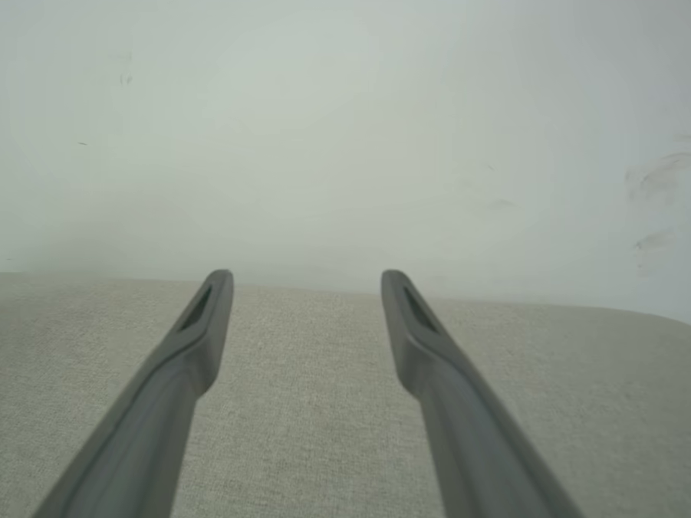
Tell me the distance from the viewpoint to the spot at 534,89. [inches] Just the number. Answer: 19.0
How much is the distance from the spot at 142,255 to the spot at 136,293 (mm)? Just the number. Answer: 227
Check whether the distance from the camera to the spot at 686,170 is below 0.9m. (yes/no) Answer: yes
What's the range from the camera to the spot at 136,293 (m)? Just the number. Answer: 0.447
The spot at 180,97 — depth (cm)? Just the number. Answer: 51.3
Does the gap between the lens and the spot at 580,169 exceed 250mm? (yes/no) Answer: yes
